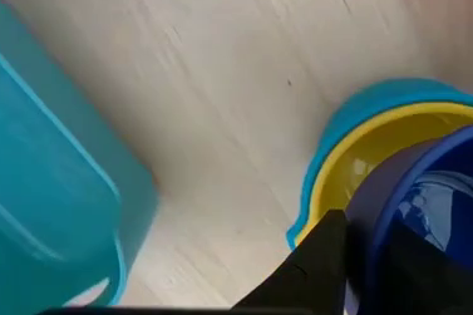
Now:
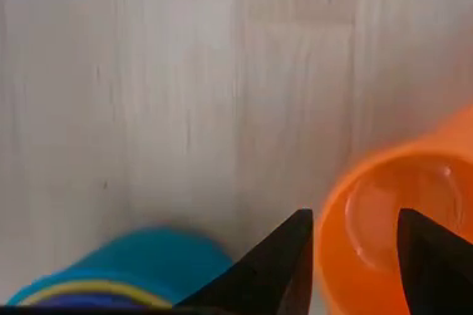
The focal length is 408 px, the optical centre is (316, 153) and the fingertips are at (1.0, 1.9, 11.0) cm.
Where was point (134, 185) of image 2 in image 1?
[314, 68]
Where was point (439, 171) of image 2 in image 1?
out of view
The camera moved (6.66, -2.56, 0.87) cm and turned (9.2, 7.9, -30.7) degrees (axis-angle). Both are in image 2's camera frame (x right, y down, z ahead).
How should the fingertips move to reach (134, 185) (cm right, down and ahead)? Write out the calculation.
Same point in image 1: (314, 68)
Lens distortion: small
With the camera's turn undone = (314, 68) rotated by (-9.2, -7.9, 30.7) degrees = (287, 128)
Disparity in x = 287 − 134 = 153 px
Pixels from centre = 287 − 316 = -29 px
Depth = (focal length × move right − pixels from centre × move ahead) / disparity = (408 × 6.66 − (-29) × 0.87) / 153 = (2717.28 − (-25.23)) / 153 = 2742.51 / 153 = 17.9 cm
Right of the camera = (x − centre x) × depth / focal length = (134 − 316) × 17.9 / 408 = -8.0 cm
Down from the camera = (y − centre y) × depth / focal length = (185 − 153) × 17.9 / 408 = 1.4 cm
Offset = (right, down, depth) − fingertips = (-8.0, 1.4, 17.9) − (1.0, 1.9, 11.0) = (-9.0, -0.5, 6.9) cm
If I closed now, would that point be between the fingertips? no
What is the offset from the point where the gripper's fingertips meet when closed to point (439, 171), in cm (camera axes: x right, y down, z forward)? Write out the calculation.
Same point in image 1: out of view, so can't triangulate
Estimated depth ≈ 16.2 cm
Right of the camera = (x − centre x) × depth / focal length = (439 − 316) × 16.2 / 408 = 4.9 cm
Down from the camera = (y − centre y) × depth / focal length = (171 − 153) × 16.2 / 408 = 0.7 cm
Offset = (right, down, depth) − fingertips = (4.9, 0.7, 16.2) − (1.0, 1.9, 11.0) = (3.9, -1.2, 5.2) cm
If I closed now, would that point be between the fingertips? no
